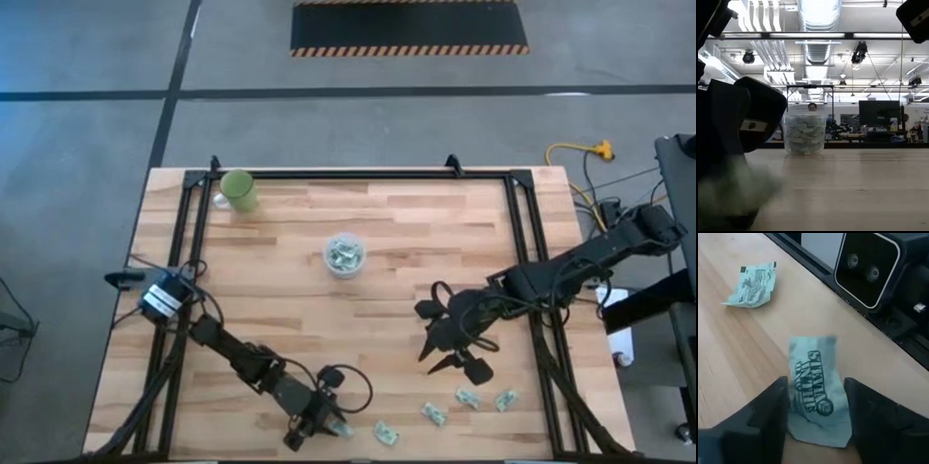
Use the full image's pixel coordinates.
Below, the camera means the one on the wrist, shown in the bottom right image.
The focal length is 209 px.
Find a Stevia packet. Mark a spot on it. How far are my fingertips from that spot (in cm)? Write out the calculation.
Where the fingertips would meet: at (817, 386), depth: about 11.0 cm
Stevia packet: at (813, 390), depth: about 9.6 cm
Forward = object depth - fingertip depth = 9.6 - 11.0 = -1.4 cm
Right of the fingertips: about -0.3 cm
Down from the fingertips: about -0.1 cm
Distance = sqrt(forward^2 + right^2 + down^2) = sqrt((-1.4)^2 + (-0.3)^2 + (-0.1)^2) = 1.4 cm
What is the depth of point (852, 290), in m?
0.142
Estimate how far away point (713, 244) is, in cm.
21.0
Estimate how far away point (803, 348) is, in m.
0.106
